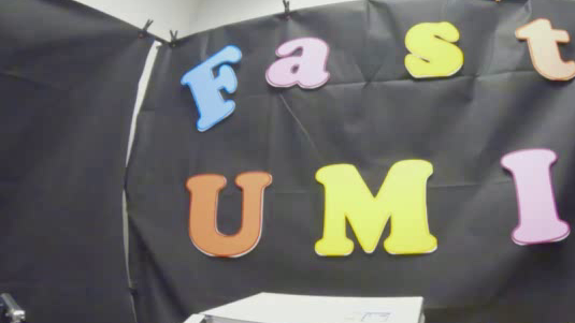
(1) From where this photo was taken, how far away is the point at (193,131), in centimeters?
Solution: About 115.8 centimeters.
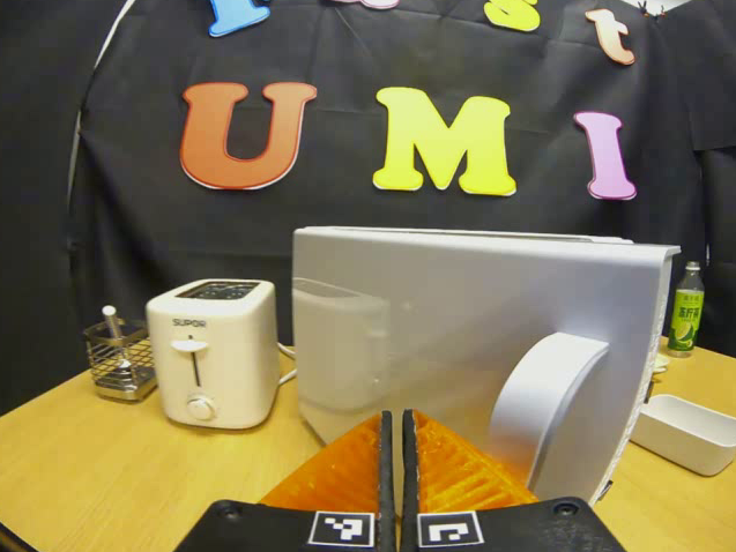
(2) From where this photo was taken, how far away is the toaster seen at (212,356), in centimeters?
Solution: About 35.0 centimeters.
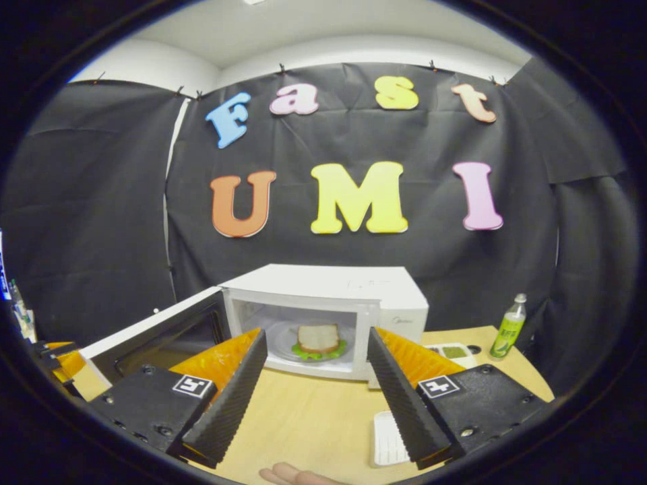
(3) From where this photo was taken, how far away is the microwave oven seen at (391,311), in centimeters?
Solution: About 32.5 centimeters.
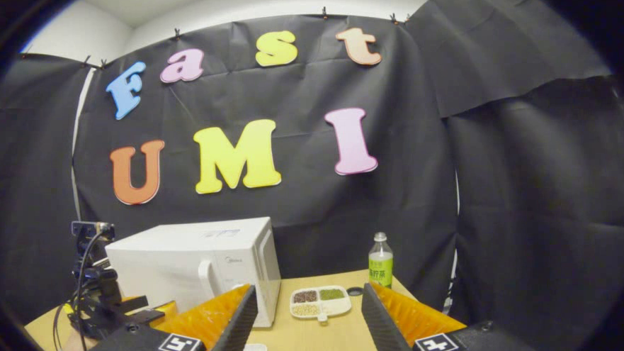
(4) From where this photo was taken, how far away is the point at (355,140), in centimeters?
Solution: About 78.7 centimeters.
